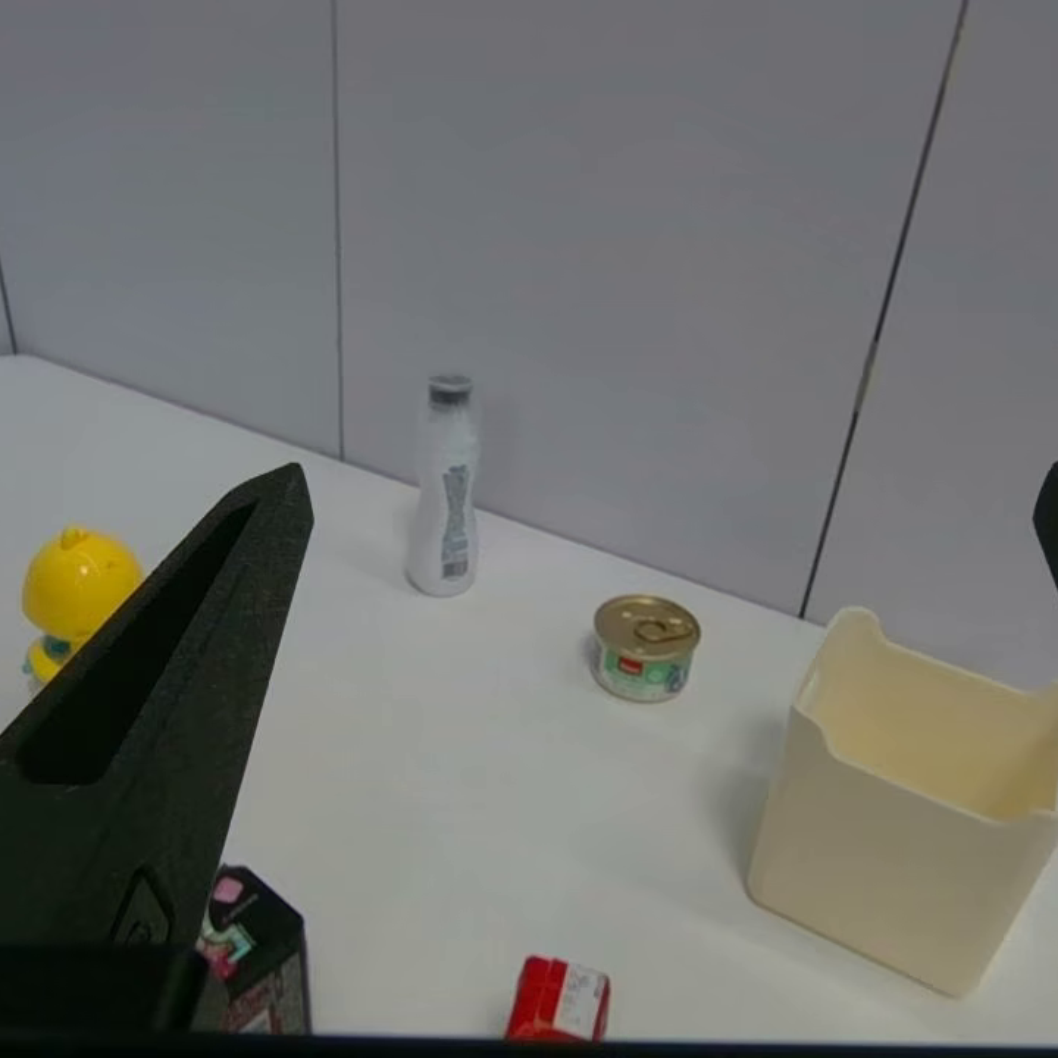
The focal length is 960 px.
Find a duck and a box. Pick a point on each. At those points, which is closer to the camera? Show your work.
Duck: pixel (74, 588), depth ≈ 43.9 cm
Box: pixel (919, 800), depth ≈ 39.0 cm
Compare the depths: 39.0 < 43.9
Answer: box
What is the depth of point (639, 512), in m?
0.707
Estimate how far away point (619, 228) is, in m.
0.607
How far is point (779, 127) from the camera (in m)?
0.535
